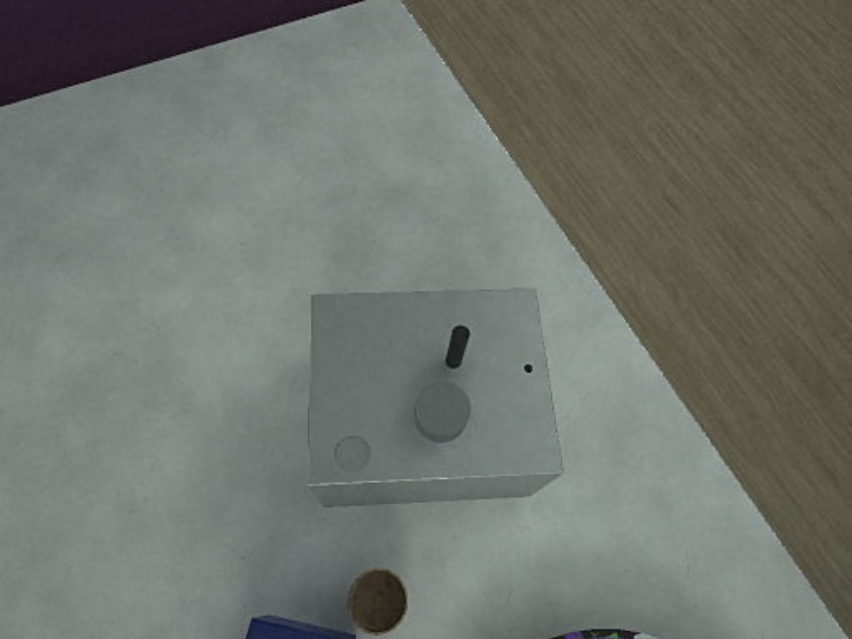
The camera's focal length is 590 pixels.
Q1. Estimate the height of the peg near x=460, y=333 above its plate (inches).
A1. 1.4 in

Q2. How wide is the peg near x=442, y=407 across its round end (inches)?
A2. 1.0 in

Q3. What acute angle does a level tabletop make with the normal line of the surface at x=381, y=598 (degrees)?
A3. 90°

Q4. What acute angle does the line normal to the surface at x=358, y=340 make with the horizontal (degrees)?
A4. 90°

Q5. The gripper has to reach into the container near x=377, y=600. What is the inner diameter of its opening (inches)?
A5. 1.1 in

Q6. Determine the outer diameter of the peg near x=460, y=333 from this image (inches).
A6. 0.3 in

